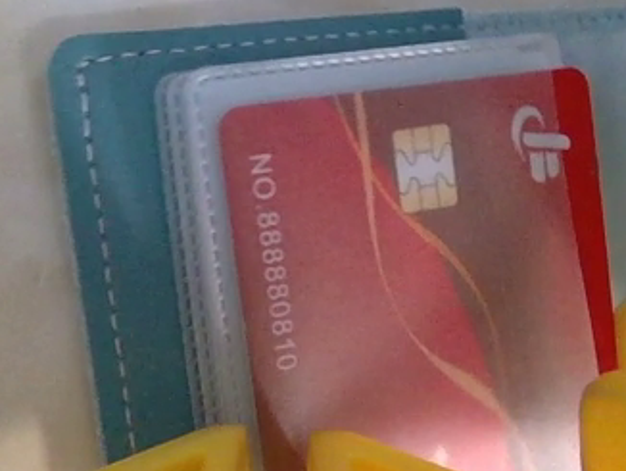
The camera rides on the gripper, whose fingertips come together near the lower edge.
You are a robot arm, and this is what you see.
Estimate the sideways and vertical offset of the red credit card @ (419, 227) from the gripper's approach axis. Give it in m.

0.018 m to the right / 0.025 m up.

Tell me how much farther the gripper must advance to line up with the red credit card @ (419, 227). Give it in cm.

1.7 cm.

